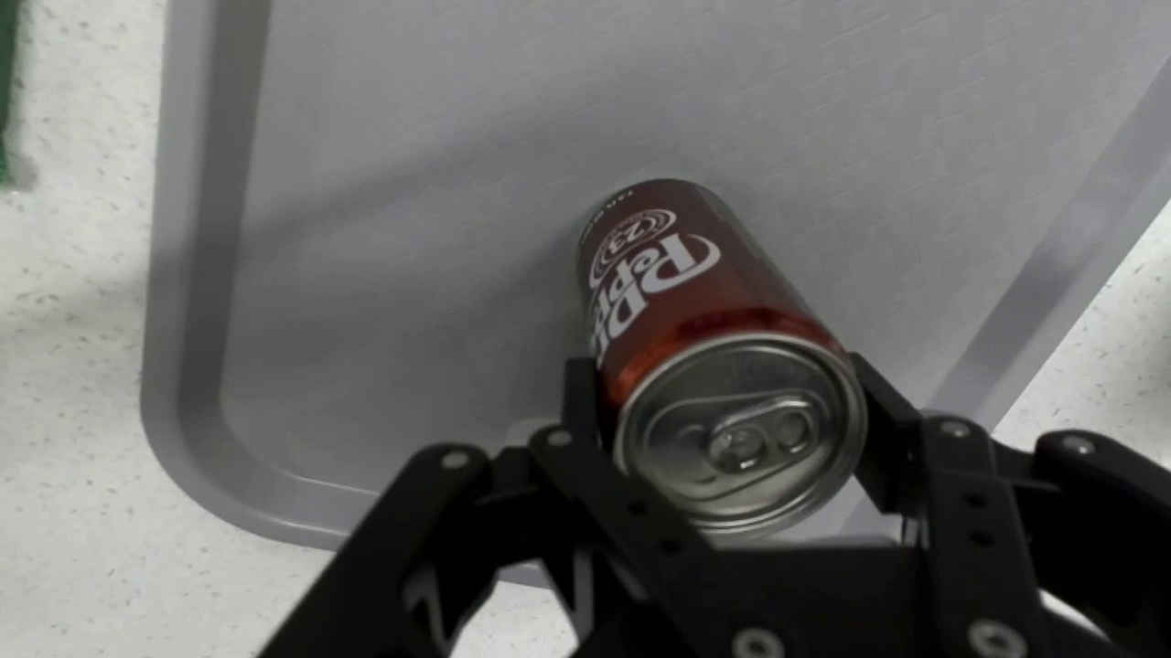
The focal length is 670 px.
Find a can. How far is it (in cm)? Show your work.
Pixel: (734, 405)
Edge pixels: (612, 436), (792, 289)
Size in pixels = sqrt((792 - 612)^2 + (436 - 289)^2) = 232 px
Actual size ≈ 5.2 cm
Depth = focal length * actual size / size in pixels = 670 * 5.2 / 232 = 15.0 cm
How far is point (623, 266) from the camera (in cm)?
17.3
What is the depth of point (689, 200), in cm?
19.5
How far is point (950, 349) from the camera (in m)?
0.26
